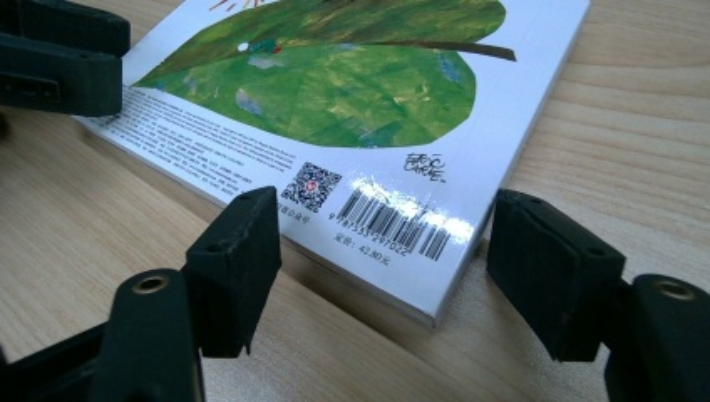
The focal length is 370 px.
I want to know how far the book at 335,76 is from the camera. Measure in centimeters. 13.0 centimeters
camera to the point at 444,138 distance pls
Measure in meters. 0.100 meters
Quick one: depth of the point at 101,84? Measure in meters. 0.137 meters
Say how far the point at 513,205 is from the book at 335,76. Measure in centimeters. 8.0 centimeters
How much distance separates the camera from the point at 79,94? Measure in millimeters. 135 millimeters
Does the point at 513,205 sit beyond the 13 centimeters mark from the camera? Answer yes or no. no
